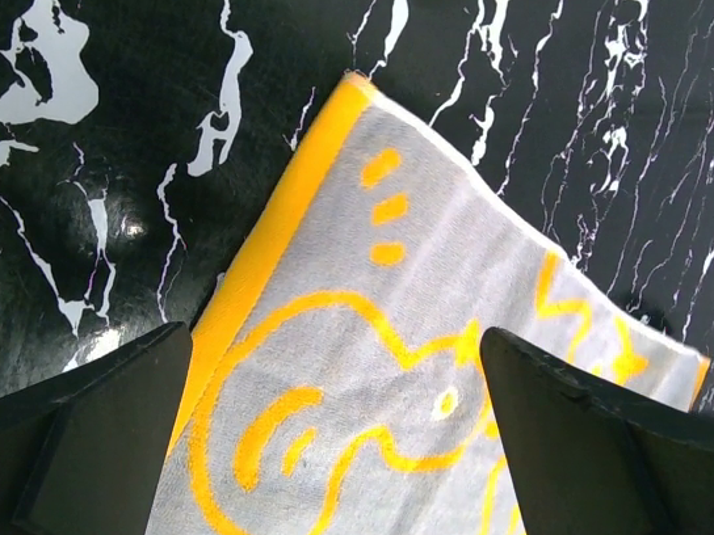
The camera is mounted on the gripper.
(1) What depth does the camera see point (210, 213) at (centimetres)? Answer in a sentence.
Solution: Point (210, 213) has a depth from the camera of 18.4 centimetres.
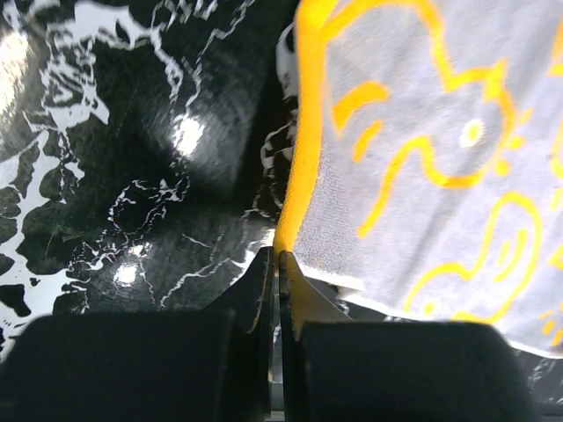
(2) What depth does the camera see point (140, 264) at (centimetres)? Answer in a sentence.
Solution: Point (140, 264) has a depth from the camera of 16.4 centimetres.
